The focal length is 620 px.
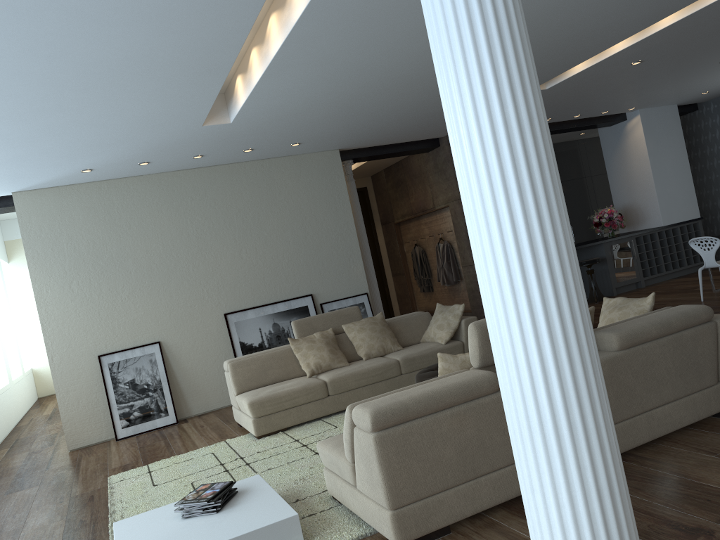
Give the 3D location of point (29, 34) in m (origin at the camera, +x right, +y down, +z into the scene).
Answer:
(-1.81, -1.29, 3.42)

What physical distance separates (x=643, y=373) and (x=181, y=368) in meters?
5.54

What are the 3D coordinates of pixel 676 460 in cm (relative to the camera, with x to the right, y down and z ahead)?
(170, 102, 335)

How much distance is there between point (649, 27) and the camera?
20.2ft

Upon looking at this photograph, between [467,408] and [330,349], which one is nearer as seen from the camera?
[467,408]

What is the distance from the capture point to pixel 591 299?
33.0 feet

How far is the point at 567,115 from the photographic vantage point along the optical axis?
9.83 meters

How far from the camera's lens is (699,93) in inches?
412

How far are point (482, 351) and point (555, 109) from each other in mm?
6682

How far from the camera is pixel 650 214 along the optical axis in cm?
1095

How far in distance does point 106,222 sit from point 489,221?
7.12 meters

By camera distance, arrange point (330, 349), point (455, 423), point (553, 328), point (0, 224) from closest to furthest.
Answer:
1. point (553, 328)
2. point (455, 423)
3. point (330, 349)
4. point (0, 224)

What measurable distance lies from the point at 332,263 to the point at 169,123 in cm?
331

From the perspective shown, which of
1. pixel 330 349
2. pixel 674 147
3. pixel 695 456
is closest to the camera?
pixel 695 456

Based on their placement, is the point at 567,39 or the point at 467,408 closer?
the point at 467,408

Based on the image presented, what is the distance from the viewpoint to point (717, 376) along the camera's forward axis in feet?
12.5

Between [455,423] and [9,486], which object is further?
[9,486]

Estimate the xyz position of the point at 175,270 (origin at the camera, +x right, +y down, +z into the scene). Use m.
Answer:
(-2.26, 0.00, 7.63)

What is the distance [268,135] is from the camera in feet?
22.7

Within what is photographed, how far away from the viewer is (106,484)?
5331 mm

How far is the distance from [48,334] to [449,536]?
567 centimetres

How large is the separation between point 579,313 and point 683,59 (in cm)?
791

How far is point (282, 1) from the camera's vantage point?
417 centimetres
